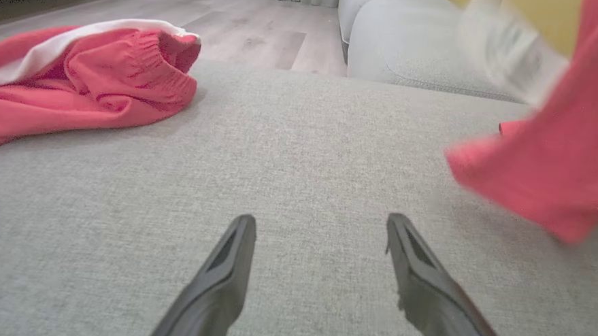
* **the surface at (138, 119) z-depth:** 10.2 inches
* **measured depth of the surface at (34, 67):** 10.4 inches
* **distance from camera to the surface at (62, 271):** 6.2 inches
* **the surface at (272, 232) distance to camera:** 7.3 inches
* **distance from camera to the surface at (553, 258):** 7.1 inches
